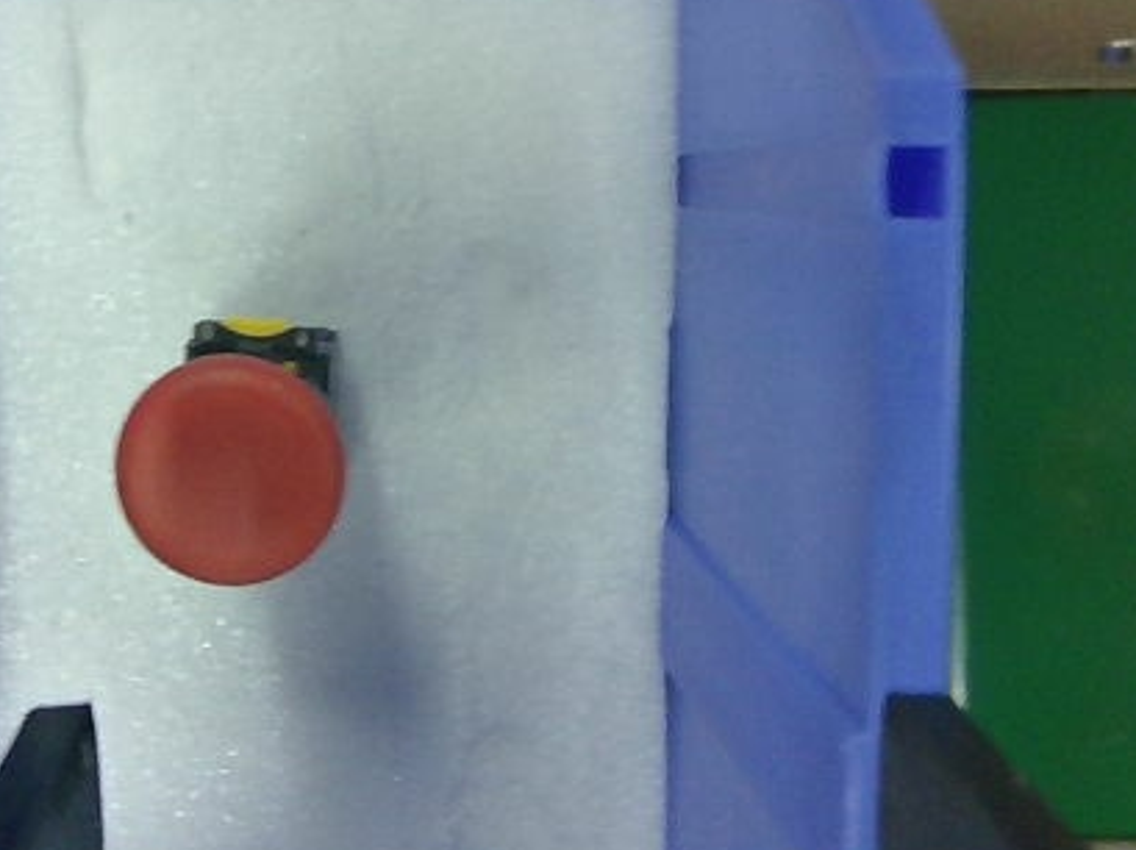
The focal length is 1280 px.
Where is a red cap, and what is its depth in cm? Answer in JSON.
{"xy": [234, 465], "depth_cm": 20.7}
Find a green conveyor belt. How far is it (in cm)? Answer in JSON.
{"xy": [1109, 595], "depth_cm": 25.2}
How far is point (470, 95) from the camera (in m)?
0.28
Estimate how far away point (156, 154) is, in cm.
27.5
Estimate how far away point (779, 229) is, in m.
0.22
